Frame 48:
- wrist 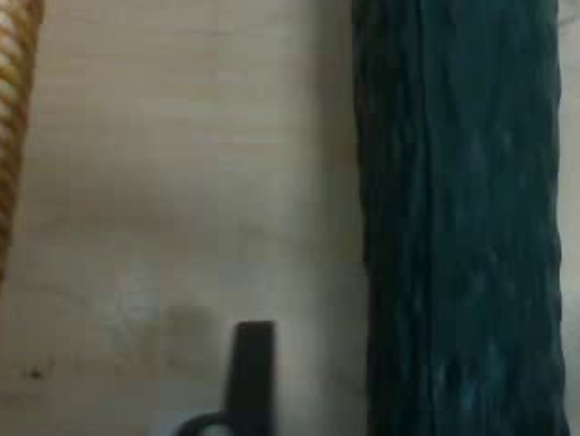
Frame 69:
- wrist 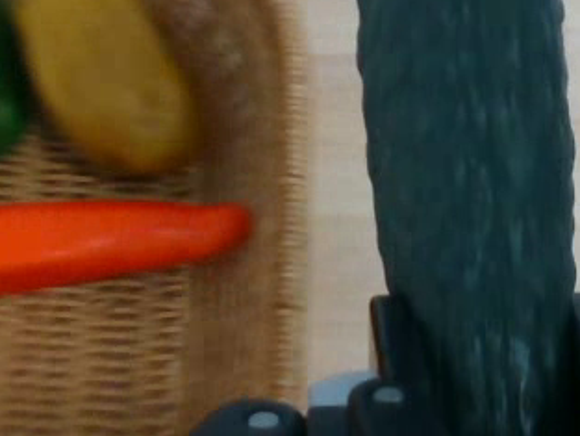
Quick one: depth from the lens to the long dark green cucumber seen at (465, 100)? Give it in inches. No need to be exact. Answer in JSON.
{"value_in": 7}

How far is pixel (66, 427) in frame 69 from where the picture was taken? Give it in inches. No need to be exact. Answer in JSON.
{"value_in": 16}

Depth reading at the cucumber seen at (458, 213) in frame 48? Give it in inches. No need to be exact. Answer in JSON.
{"value_in": 8}

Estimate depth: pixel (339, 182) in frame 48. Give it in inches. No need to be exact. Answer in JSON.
{"value_in": 9}

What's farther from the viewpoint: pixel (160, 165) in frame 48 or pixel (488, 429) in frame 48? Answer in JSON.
{"value": "pixel (160, 165) in frame 48"}

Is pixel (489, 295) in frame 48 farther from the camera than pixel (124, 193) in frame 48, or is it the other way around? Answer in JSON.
{"value": "pixel (124, 193) in frame 48"}

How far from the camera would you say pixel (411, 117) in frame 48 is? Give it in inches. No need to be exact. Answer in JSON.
{"value_in": 8}

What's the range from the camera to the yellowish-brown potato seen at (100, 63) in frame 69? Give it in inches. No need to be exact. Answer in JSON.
{"value_in": 16}

